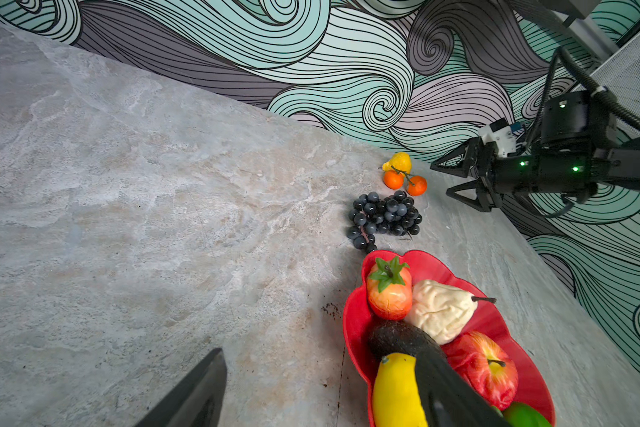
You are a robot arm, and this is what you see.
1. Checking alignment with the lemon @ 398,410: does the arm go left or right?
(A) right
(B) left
A
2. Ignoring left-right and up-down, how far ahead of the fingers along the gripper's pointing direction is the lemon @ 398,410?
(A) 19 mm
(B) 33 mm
B
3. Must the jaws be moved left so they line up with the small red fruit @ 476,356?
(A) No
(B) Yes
A
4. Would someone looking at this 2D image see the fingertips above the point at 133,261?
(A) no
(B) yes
A
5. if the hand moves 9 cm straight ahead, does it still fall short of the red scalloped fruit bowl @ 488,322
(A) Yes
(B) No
A
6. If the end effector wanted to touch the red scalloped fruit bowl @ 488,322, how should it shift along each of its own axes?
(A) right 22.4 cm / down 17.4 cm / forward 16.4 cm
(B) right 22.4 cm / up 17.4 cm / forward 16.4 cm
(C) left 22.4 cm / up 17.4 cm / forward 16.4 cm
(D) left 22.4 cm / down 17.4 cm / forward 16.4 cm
A
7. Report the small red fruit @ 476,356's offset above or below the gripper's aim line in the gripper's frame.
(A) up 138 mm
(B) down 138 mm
B
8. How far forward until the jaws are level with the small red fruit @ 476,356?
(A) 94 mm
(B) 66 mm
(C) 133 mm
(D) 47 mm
A
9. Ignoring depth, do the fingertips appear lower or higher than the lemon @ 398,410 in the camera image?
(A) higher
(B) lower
A
